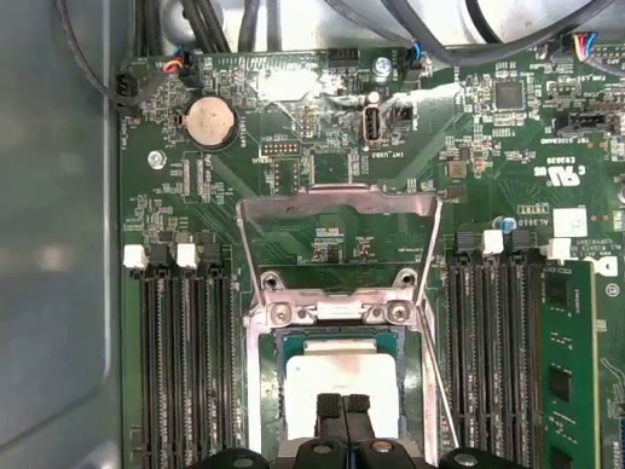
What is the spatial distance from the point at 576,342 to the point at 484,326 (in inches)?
1.35

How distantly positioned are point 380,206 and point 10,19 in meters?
0.138

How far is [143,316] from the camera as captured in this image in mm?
195

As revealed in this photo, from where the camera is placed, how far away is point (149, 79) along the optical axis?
201mm

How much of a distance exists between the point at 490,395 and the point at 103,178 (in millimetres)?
177

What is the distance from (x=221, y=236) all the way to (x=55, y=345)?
7.2 cm

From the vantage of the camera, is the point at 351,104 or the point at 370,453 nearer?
the point at 370,453

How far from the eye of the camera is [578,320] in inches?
6.45

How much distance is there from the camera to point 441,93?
0.641 ft

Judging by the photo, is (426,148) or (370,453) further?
(426,148)

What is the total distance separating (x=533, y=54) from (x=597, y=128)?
40mm

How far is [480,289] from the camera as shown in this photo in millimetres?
190

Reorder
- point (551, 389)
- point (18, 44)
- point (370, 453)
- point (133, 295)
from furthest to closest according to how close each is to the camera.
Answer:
1. point (133, 295)
2. point (551, 389)
3. point (18, 44)
4. point (370, 453)

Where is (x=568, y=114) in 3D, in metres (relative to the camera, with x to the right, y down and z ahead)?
(0.104, -0.049, 0.193)

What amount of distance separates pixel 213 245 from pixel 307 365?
59 millimetres

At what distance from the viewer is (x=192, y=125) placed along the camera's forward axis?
194mm

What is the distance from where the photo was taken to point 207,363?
0.639ft

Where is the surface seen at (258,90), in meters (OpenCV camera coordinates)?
(-0.023, -0.060, 0.199)

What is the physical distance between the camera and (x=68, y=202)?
167 mm

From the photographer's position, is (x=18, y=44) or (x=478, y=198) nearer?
(x=18, y=44)

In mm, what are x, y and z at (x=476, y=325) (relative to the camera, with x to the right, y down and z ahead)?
(65, 36, 190)

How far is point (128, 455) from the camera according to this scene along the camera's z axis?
19.6 cm

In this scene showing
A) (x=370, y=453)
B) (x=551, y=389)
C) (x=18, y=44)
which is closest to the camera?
(x=370, y=453)
